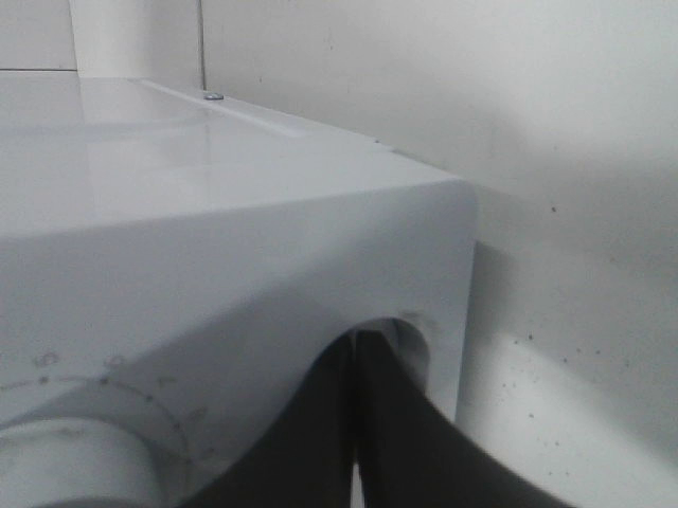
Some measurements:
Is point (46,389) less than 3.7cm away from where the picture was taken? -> nope
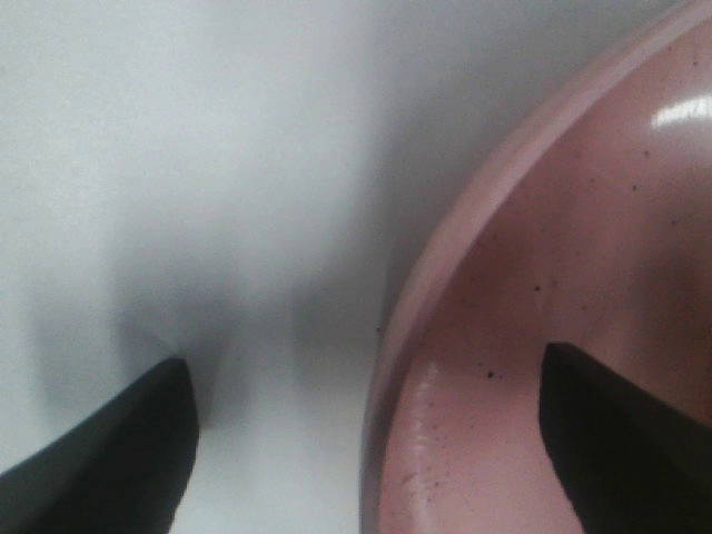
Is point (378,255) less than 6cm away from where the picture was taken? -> nope
